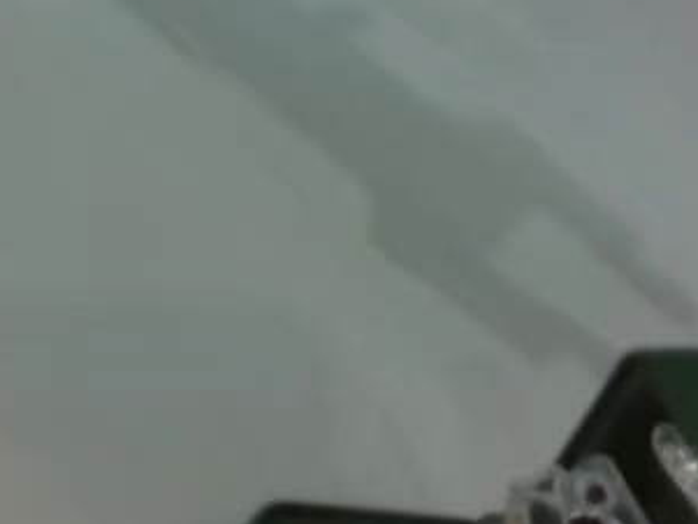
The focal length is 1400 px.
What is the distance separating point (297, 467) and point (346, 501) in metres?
0.013

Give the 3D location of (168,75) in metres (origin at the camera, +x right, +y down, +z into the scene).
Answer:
(-0.049, -0.051, 0.376)

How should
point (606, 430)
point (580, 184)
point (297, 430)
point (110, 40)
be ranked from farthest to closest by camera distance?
point (580, 184) → point (110, 40) → point (297, 430) → point (606, 430)

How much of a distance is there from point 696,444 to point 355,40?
0.235 meters

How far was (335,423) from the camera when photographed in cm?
31.5

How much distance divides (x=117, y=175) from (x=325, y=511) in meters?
0.102

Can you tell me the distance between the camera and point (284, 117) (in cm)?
39.0

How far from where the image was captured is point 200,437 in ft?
0.959

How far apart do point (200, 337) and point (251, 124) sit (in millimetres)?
86

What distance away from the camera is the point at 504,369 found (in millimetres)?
362

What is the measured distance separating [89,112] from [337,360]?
8.9cm

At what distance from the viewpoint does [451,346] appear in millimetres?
355

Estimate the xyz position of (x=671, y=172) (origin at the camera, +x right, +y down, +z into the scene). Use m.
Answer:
(0.109, -0.030, 0.484)

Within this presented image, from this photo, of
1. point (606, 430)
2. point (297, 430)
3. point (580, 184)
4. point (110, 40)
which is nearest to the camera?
point (606, 430)

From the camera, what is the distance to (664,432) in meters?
0.239

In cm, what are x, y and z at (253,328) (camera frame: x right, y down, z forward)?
(-2.2, 1.5, 32.4)

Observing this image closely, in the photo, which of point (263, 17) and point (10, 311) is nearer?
point (10, 311)

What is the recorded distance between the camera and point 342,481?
0.302 meters

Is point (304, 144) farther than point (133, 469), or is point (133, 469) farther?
point (304, 144)

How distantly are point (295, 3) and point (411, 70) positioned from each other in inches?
1.68

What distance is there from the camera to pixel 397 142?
41.1 centimetres

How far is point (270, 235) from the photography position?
0.351 metres

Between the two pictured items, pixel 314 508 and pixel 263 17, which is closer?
pixel 314 508
